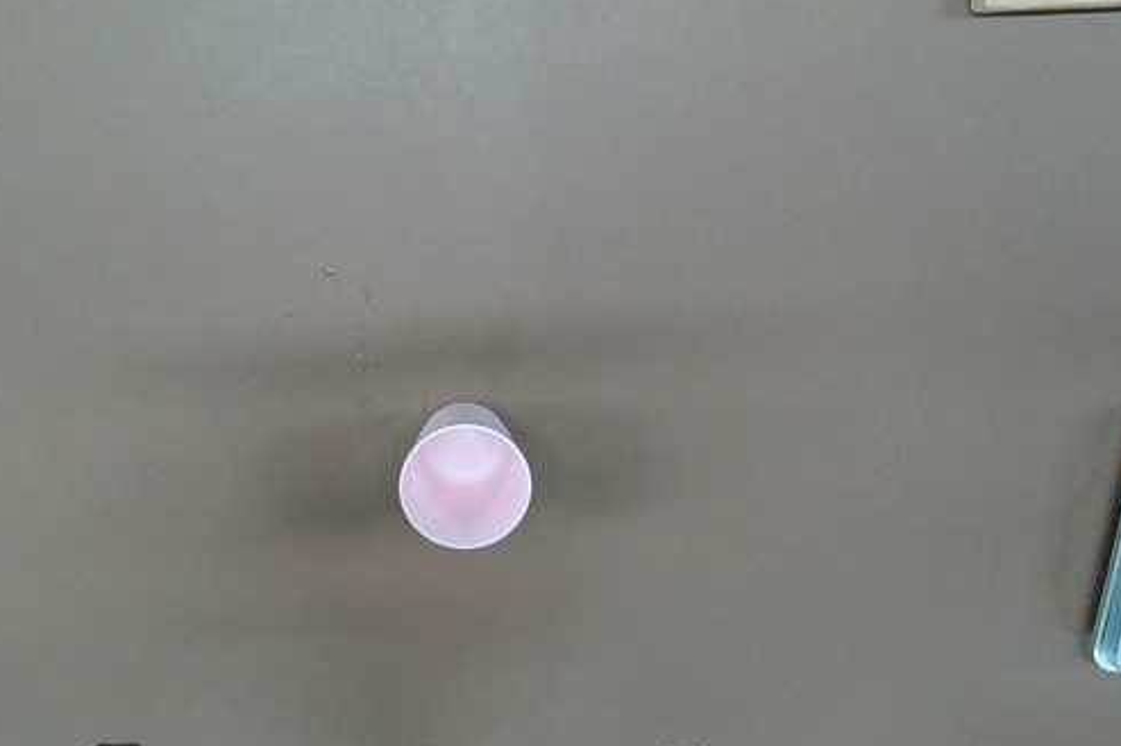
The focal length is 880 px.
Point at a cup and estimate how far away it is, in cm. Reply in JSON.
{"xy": [468, 481], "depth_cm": 55.2}
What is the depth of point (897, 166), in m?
0.529
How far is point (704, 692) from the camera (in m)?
0.650
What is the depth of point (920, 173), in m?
0.530
